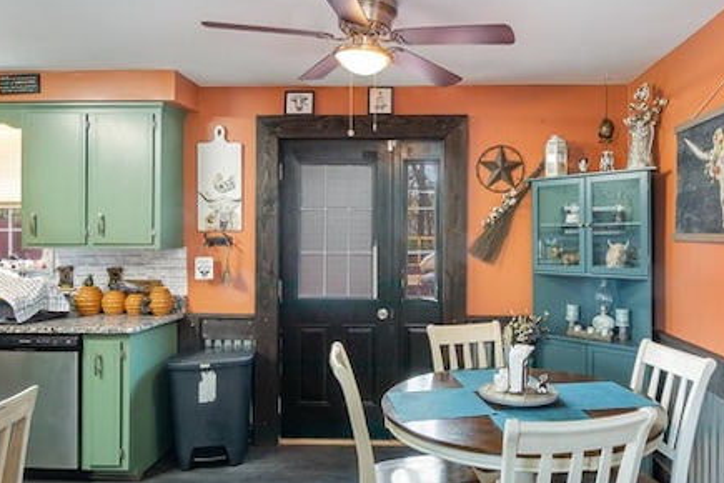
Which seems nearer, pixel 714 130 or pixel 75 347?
pixel 714 130

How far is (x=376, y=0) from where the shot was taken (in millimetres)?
2436

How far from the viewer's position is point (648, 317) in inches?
126

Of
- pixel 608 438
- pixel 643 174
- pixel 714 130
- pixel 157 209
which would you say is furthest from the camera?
pixel 157 209

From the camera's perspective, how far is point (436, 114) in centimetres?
393

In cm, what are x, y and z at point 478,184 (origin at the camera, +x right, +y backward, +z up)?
(83, -390, 40)

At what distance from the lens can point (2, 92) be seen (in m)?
3.95

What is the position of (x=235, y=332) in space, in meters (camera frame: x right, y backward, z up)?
(-0.88, -4.09, -0.64)

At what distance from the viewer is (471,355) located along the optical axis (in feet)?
10.6

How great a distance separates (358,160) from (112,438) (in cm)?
232

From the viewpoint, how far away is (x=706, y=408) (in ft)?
8.56

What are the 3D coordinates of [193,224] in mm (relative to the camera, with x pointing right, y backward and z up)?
(-1181, -4162, 124)

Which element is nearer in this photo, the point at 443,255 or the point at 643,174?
the point at 643,174

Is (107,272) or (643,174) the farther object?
(107,272)

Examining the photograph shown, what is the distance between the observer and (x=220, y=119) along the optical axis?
417 cm

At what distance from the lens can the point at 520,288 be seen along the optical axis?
12.7 feet

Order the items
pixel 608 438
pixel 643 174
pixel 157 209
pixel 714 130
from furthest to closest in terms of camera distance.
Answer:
pixel 157 209 > pixel 643 174 > pixel 714 130 > pixel 608 438

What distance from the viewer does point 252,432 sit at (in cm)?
407

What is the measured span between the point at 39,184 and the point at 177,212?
2.78ft

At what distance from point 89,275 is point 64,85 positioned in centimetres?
128

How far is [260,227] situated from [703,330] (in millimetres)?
2843

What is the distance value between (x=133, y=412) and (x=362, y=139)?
7.42ft

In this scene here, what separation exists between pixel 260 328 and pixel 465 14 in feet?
8.24
